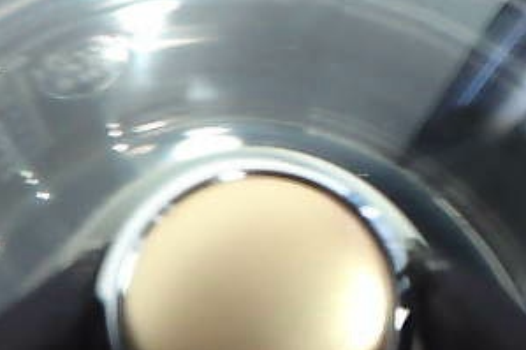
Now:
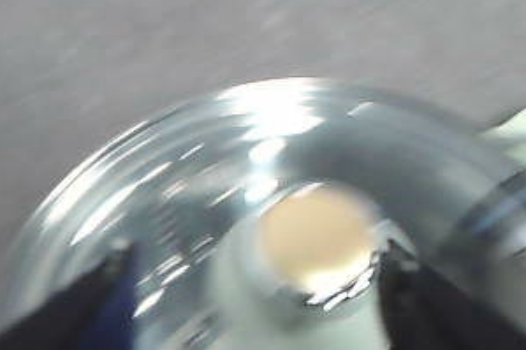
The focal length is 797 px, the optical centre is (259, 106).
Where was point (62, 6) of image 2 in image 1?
out of view
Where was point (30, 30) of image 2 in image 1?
out of view
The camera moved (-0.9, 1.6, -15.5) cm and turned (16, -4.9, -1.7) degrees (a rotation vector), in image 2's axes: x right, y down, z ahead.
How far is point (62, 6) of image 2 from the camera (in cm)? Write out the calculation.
In image 1: out of view, so can't triangulate
Depth by eye ≈ 62.4 cm
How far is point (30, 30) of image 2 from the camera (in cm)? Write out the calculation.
In image 1: out of view, so can't triangulate
Depth by eye ≈ 60.6 cm
